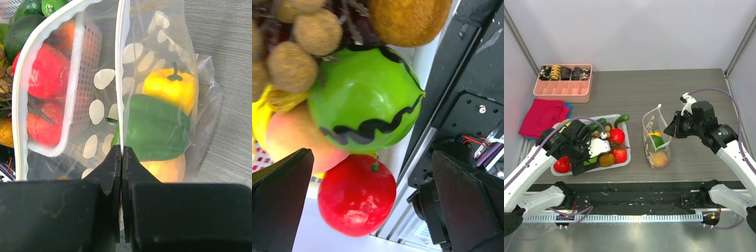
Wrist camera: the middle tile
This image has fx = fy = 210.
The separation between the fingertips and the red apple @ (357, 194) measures 0.051 m.
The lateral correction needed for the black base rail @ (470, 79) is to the right.
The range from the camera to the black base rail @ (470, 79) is 0.265 m.
